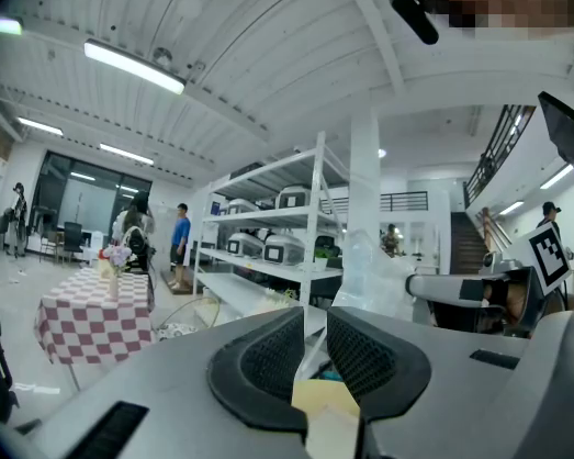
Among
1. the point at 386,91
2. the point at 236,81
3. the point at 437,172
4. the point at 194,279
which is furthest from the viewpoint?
the point at 437,172

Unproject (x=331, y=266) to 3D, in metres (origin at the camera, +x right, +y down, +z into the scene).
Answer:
(0.427, 0.357, 1.536)

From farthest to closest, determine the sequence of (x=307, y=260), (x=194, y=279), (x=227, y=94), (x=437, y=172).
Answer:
(x=437, y=172) > (x=194, y=279) > (x=227, y=94) > (x=307, y=260)

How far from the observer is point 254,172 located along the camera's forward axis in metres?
1.585

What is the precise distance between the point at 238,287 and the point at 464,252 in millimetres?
5063

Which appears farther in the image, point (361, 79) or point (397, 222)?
point (397, 222)

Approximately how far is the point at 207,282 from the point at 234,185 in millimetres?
1236

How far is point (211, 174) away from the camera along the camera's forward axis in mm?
4101

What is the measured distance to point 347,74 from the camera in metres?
1.237

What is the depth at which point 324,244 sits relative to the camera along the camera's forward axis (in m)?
2.566

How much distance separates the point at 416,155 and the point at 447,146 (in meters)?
1.187

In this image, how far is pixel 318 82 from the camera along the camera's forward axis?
4.681 ft

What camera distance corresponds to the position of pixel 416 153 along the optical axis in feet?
15.236

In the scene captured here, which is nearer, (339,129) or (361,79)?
(361,79)

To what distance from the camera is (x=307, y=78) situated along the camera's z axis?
139.8cm

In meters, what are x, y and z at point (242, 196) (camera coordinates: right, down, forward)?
(-0.660, -0.484, 2.393)

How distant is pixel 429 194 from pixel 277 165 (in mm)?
6758

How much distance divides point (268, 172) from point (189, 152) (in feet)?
9.345

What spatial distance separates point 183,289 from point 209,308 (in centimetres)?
112.6

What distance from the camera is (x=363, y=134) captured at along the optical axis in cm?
133.5

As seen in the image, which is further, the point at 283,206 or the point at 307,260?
the point at 283,206

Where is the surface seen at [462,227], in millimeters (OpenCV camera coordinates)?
(5137, -23, 3322)

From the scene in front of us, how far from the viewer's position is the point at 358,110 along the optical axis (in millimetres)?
1403
